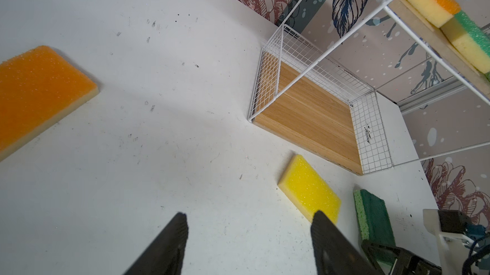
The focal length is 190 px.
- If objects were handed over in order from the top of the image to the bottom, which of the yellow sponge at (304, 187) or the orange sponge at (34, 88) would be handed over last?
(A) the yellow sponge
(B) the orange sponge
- A
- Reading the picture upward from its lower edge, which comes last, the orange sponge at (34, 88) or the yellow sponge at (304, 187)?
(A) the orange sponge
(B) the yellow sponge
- A
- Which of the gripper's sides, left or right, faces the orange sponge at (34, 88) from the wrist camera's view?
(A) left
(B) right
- A
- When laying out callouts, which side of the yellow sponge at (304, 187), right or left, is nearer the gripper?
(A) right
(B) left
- B
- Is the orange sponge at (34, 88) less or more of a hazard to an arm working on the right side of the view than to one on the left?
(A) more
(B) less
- B
